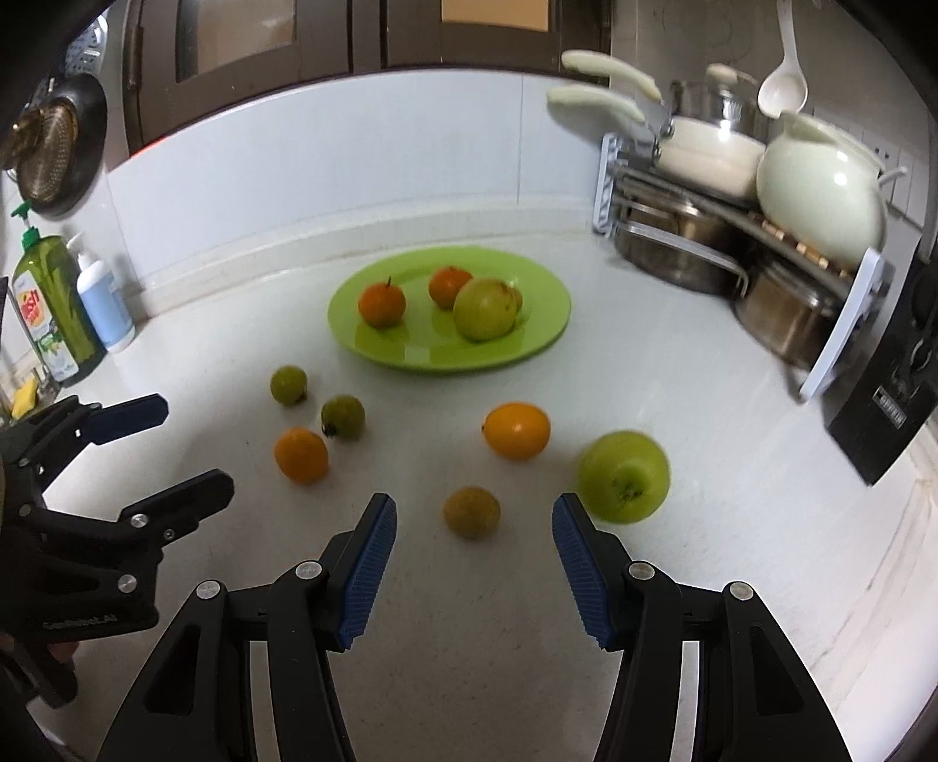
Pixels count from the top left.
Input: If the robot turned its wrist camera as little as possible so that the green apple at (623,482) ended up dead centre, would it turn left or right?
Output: right
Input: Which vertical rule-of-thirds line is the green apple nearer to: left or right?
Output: right
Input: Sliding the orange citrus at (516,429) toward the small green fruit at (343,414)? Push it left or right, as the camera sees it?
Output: left
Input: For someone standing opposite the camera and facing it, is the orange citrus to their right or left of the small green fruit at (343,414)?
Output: left
